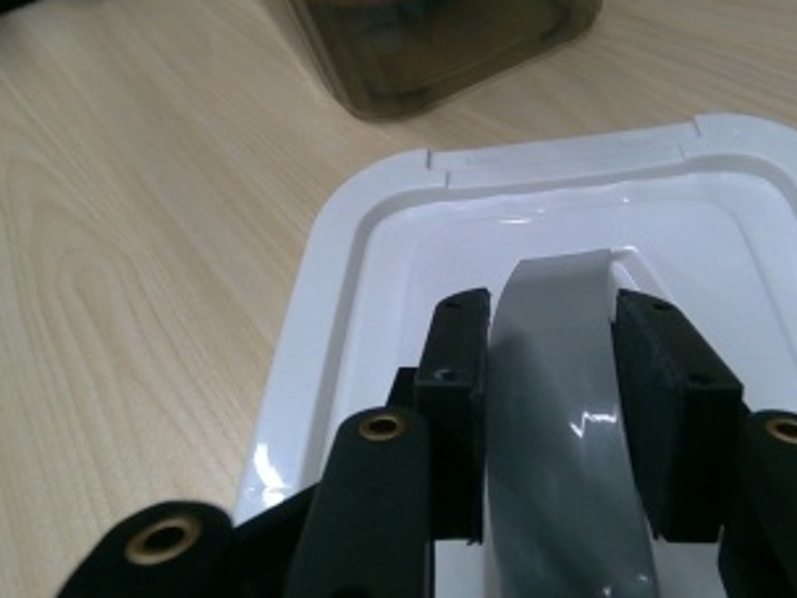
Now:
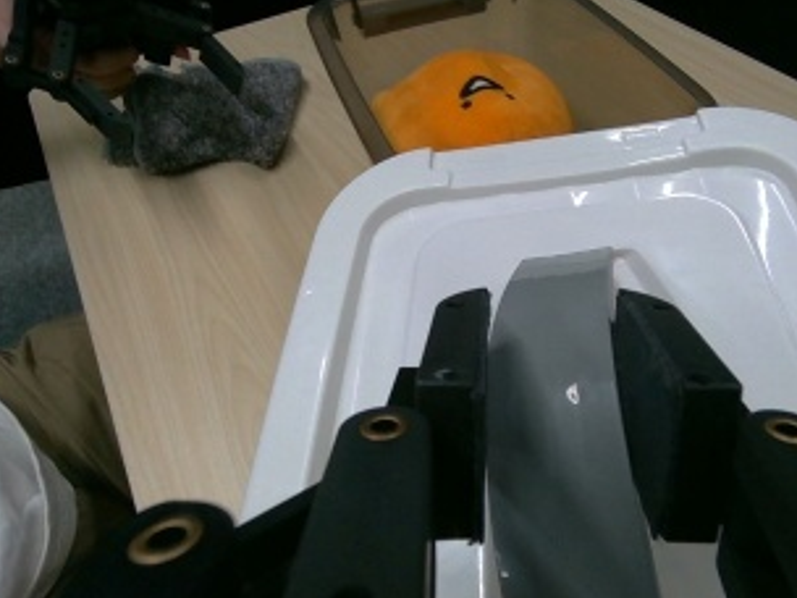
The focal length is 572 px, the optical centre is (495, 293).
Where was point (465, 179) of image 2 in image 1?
moved
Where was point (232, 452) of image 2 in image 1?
[23, 308]
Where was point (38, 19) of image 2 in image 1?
out of view
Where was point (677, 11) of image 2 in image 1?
out of view
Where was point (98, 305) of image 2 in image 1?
out of view
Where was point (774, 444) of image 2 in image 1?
on the gripper
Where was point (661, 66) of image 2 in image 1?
out of view
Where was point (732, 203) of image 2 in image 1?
moved
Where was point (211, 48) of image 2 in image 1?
out of view
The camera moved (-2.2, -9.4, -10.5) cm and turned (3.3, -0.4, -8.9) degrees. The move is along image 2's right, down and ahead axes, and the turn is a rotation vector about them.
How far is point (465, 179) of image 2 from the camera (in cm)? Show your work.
Match in image 1: it moved, so can't triangulate
Depth by eye: about 19.7 cm
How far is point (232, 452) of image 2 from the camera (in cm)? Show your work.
Match in image 1: (23, 308)
Lens distortion: small
Without the rotation = (23, 308) rotated by (-3.3, 0.4, 8.9) degrees = (31, 268)
Shift in x = 31 - 232 = -201 px
Pixels from centre = 31 - 495 = -464 px
Depth = (focal length * move right - pixels from centre * move ahead) / shift = (572 * (-2.2) - (-464) * (-10.5)) / (-201) = (-1258.4 - 4872) / (-201) = -6130.4 / (-201) = 30.5 cm
